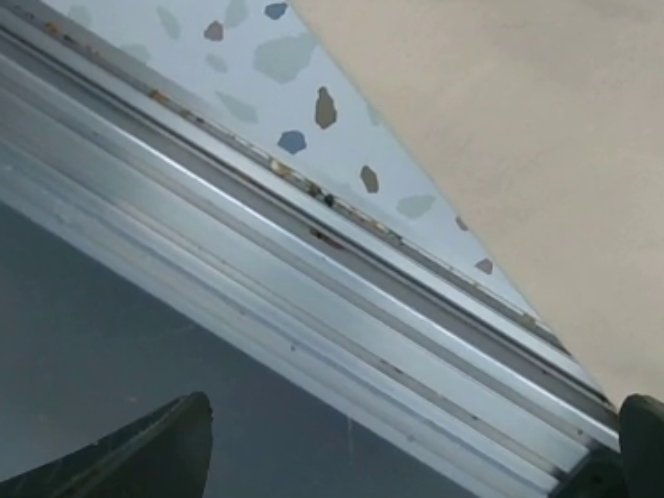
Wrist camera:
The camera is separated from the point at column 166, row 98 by 38.0 centimeters.
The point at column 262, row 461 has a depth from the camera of 46.1 centimeters.
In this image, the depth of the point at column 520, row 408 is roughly 36.8 centimeters.
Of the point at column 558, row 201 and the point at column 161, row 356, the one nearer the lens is the point at column 558, row 201.
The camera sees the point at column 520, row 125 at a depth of 30.7 centimeters.
